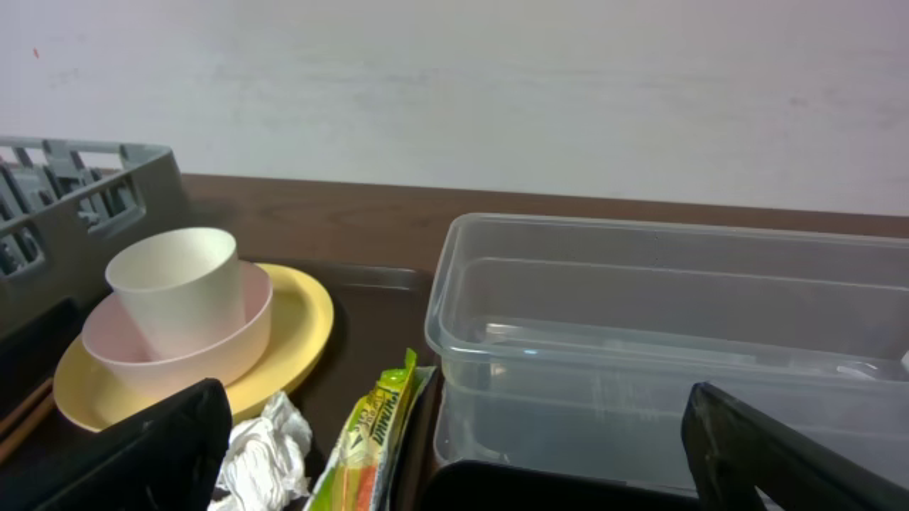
If only the gripper can be moved, which way, left or right, should it go in the camera image to line up with the cup?
Left
To set a sponge in the opposite half of the image from the part of the plate at column 95, row 402, should the robot put it in the right or left half?
Right
